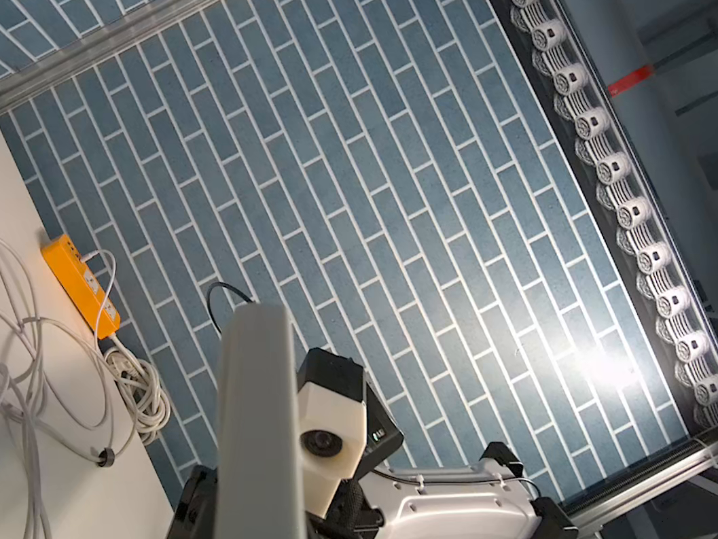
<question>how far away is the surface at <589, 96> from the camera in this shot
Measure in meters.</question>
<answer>about 0.87 m</answer>
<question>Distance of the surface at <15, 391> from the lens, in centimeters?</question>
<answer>about 34 cm</answer>
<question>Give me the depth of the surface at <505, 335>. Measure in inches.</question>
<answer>about 34 in</answer>
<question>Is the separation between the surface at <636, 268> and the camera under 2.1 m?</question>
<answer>yes</answer>
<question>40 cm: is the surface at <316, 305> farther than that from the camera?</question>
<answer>yes</answer>
